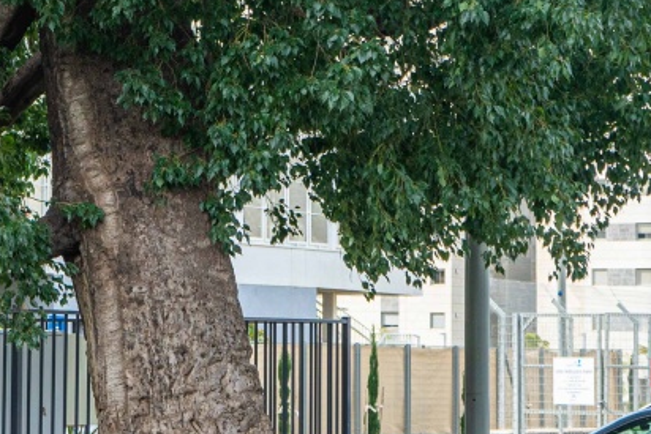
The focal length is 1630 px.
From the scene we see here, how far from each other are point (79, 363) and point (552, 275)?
403cm

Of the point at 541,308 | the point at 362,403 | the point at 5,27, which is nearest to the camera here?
the point at 5,27

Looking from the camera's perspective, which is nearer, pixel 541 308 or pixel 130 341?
pixel 130 341

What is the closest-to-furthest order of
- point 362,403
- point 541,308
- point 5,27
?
1. point 5,27
2. point 362,403
3. point 541,308

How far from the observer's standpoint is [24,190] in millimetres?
13855

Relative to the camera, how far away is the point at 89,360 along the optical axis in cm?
1123

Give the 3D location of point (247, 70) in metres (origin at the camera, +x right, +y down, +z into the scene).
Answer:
(-0.51, -0.96, 10.66)

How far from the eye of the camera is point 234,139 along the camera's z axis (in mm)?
10530

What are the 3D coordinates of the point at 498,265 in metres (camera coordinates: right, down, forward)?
(1.22, 0.35, 11.57)

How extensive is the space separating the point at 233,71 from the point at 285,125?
52 cm

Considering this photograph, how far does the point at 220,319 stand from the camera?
1105 cm

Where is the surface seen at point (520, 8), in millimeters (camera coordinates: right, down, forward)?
(1220, -1306, 10253)

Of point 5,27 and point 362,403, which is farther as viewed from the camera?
point 362,403

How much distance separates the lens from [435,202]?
11125 millimetres

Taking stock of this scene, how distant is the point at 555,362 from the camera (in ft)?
78.1

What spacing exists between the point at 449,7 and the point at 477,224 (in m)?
1.56

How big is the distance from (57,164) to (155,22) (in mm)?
1316

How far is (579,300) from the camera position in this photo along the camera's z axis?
71.5 metres

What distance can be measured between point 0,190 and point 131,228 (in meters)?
0.93

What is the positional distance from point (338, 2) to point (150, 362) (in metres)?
2.71

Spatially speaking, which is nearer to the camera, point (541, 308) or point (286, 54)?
point (286, 54)

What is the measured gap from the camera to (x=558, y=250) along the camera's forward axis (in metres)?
12.3

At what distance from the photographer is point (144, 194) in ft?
36.3
